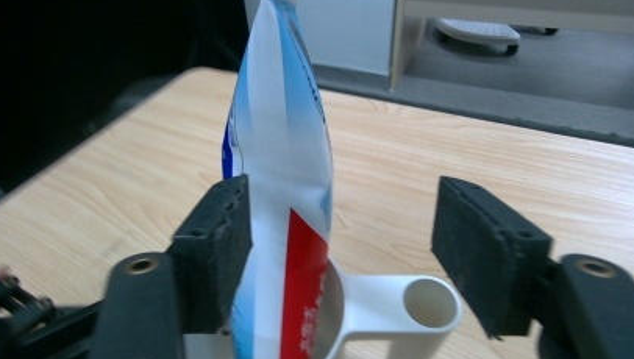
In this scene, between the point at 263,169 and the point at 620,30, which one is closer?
the point at 263,169

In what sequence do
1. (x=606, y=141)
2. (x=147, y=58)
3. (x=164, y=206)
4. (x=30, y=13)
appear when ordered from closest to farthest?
(x=164, y=206) → (x=30, y=13) → (x=606, y=141) → (x=147, y=58)

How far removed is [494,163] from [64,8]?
1372 mm

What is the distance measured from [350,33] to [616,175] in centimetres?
141.2

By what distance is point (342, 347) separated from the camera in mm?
125

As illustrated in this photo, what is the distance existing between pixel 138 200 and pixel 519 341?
1.041ft

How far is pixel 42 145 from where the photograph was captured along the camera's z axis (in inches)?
46.75

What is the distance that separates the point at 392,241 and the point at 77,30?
54.01 inches

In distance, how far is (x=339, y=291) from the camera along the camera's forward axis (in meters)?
0.135

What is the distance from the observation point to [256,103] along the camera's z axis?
10.3 cm

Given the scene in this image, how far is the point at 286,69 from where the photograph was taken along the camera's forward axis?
0.098 metres

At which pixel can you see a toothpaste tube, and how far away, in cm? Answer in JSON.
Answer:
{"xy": [283, 192], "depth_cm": 11.3}

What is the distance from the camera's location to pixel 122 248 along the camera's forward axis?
10.74 inches

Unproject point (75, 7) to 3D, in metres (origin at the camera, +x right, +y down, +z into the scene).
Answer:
(-0.811, -0.581, 1.119)

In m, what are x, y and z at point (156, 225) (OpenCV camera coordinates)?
(-0.137, 0.039, 0.288)

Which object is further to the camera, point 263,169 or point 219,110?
point 219,110

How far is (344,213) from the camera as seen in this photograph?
288 mm

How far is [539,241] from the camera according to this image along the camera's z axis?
66 mm
